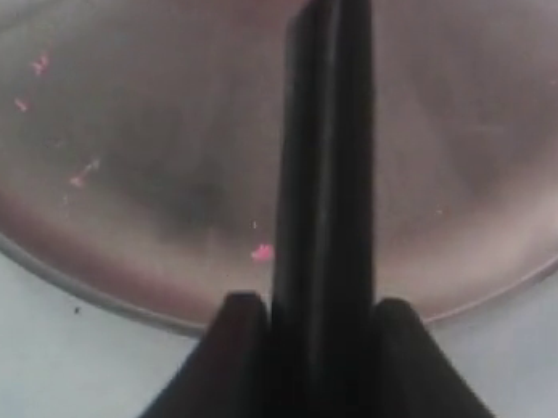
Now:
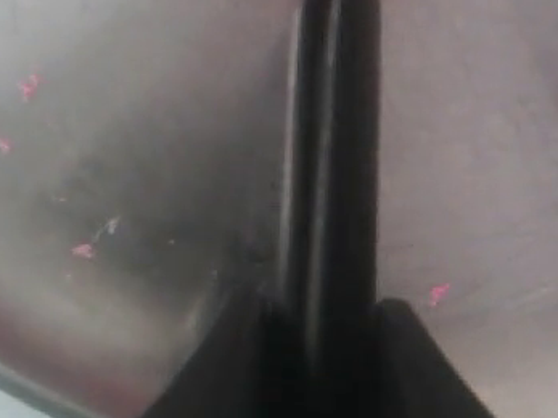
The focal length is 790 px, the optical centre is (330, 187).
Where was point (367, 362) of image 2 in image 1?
on the gripper
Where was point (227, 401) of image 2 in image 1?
on the gripper
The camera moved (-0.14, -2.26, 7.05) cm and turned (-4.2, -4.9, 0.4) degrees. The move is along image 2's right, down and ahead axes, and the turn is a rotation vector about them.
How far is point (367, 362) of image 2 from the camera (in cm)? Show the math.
In image 1: it moves with the camera, so can't triangulate
Depth by eye ≈ 10.3 cm
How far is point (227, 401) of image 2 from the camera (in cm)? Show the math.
In image 1: it moves with the camera, so can't triangulate
Depth by eye ≈ 8.9 cm
